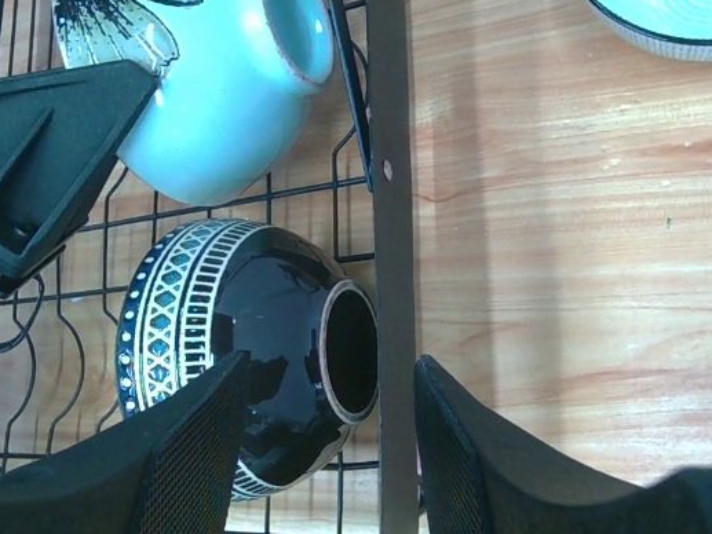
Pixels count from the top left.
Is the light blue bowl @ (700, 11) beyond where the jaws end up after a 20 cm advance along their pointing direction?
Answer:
no
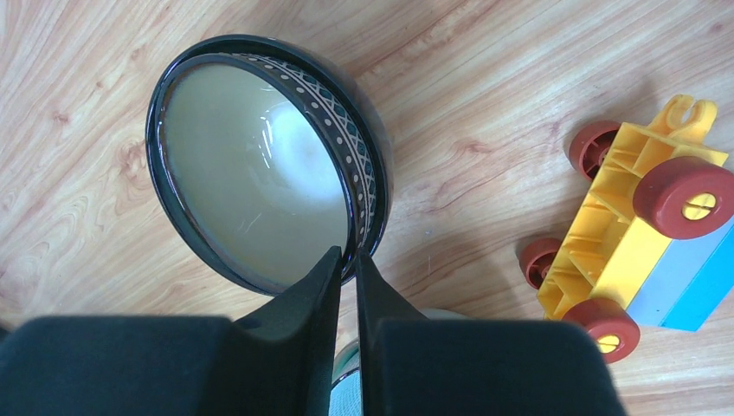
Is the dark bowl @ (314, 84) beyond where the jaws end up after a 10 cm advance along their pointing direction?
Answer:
no
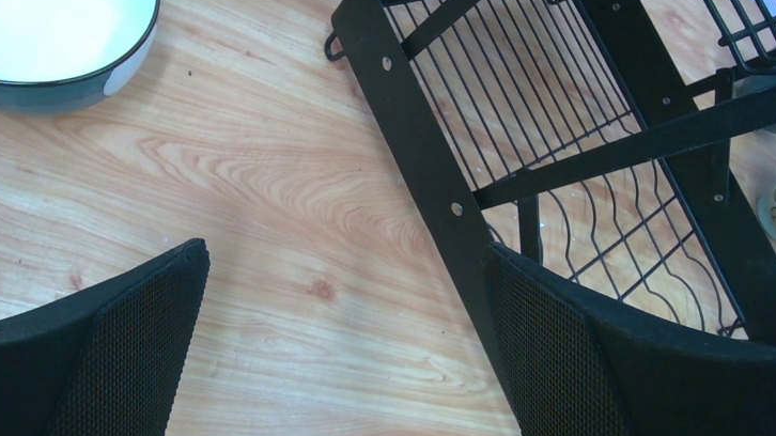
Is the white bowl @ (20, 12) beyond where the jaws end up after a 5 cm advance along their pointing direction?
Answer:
yes
